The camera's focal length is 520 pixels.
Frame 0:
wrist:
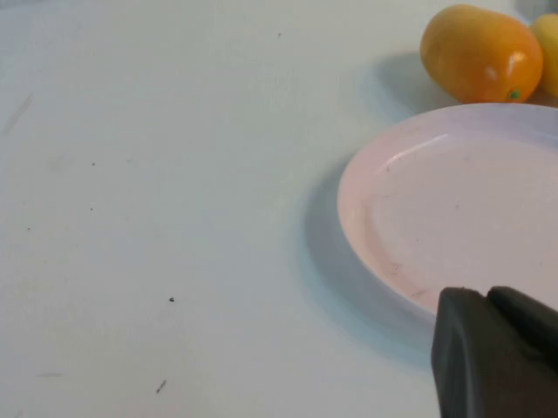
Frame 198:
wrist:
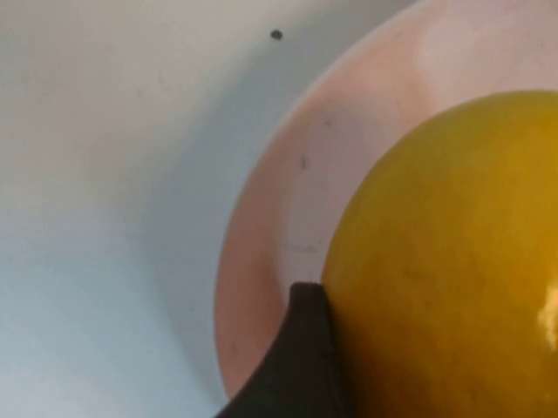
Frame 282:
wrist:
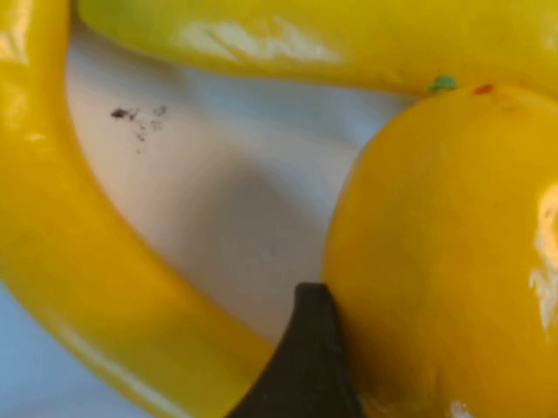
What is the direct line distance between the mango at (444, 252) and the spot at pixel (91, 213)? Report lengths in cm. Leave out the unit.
9.1
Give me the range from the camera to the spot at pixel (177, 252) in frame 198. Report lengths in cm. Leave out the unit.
17.1
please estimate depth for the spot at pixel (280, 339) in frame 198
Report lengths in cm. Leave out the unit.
8.6
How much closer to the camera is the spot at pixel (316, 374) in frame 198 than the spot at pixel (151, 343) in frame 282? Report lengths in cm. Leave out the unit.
6.0
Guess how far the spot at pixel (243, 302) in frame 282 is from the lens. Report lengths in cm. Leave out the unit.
16.7
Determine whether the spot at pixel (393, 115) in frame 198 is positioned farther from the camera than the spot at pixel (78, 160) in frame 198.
no
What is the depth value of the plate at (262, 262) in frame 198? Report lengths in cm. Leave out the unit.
16.0
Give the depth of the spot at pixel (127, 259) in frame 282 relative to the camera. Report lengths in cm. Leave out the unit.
13.8
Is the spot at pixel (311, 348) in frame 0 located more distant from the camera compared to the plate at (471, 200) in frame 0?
no
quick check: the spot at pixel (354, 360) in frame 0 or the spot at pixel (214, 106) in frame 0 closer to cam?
spot at pixel (354, 360) in frame 0
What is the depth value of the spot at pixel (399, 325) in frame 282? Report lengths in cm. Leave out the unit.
8.8
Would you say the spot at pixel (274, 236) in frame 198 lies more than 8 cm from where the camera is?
yes
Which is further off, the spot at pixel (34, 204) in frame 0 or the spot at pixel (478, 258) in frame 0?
spot at pixel (34, 204) in frame 0
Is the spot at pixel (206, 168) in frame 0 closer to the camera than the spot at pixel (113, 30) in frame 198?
no
